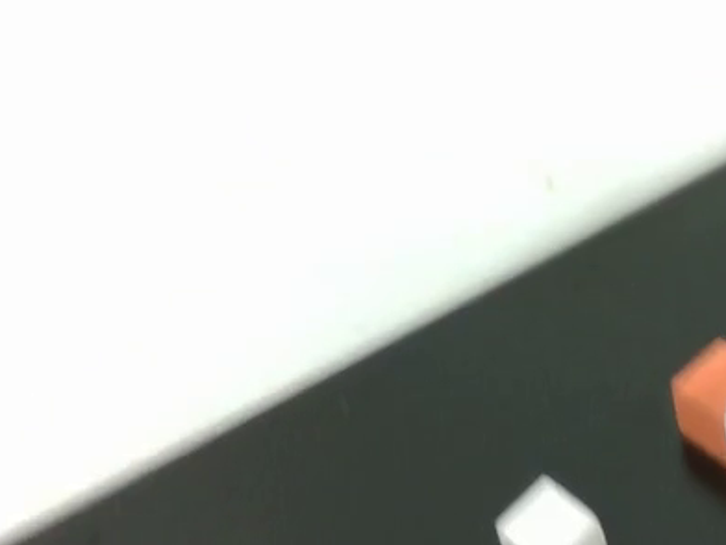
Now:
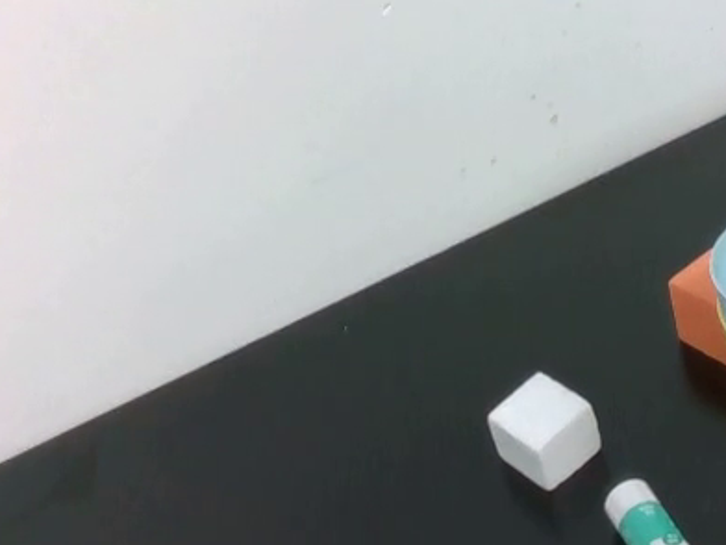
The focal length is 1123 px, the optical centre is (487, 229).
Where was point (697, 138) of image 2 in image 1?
[692, 192]
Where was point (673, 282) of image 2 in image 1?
[675, 381]
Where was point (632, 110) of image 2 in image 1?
[629, 167]
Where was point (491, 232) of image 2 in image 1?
[490, 294]
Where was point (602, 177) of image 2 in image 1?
[599, 233]
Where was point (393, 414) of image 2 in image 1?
[402, 506]
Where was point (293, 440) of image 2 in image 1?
[304, 531]
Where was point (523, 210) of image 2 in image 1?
[520, 267]
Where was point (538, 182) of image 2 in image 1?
[535, 241]
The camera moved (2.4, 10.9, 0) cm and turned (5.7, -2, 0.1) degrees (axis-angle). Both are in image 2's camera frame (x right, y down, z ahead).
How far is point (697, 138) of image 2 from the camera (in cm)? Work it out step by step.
Same point in image 1: (692, 192)
Lens distortion: small
Corrected for the turn = (692, 192) rotated by (-5.7, 2, -0.1) degrees = (733, 304)
Parallax in y = 304 - 138 = 166 px
Pixels from centre = 304 - 229 = 75 px
Depth = (focal length * move down - pixels from centre * move ahead) / parallax = (1123 * 10.9 - 75 * 0) / 166 = (12240.7 - 0) / 166 = 12240.7 / 166 = 73.7 cm
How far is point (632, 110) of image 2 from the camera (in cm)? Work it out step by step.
Same point in image 1: (629, 167)
Lens distortion: small
Corrected for the turn = (629, 167) rotated by (-5.7, 2, -0.1) degrees = (669, 279)
Parallax in y = 279 - 110 = 169 px
Pixels from centre = 279 - 229 = 50 px
Depth = (focal length * move down - pixels from centre * move ahead) / parallax = (1123 * 10.9 - 50 * 0) / 169 = (12240.7 - 0) / 169 = 12240.7 / 169 = 72.4 cm
